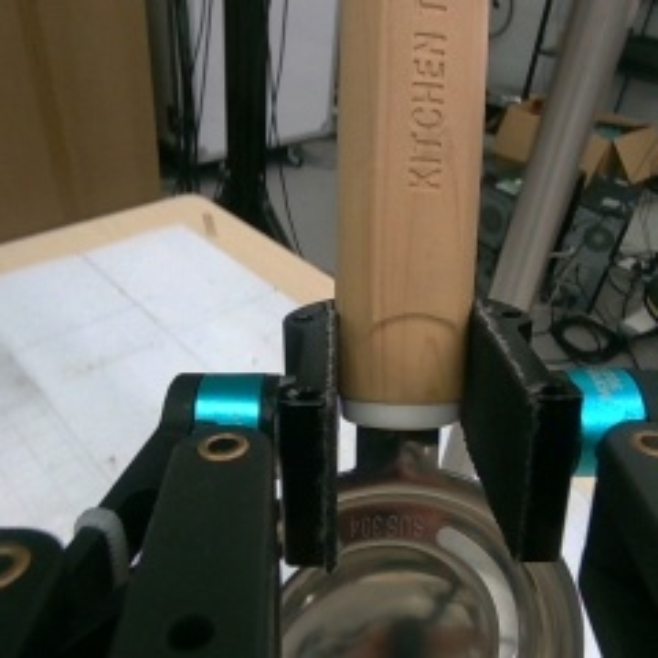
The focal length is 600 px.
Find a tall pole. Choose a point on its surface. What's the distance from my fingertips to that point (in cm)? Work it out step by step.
Where the fingertips would meet: pixel (386, 363), depth ≈ 11.2 cm
Tall pole: pixel (555, 152), depth ≈ 20.0 cm
Ahead = object depth − fingertip depth = 20.0 − 11.2 = 8.8 cm
Right of the fingertips ≈ 6.4 cm
Down from the fingertips ≈ -6.6 cm
Distance = √(ahead² + right² + down²) = √(8.8² + 6.4² + (-6.6)²) = 12.7 cm
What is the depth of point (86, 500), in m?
0.415
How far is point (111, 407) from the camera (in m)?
0.490
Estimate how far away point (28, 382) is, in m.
0.503
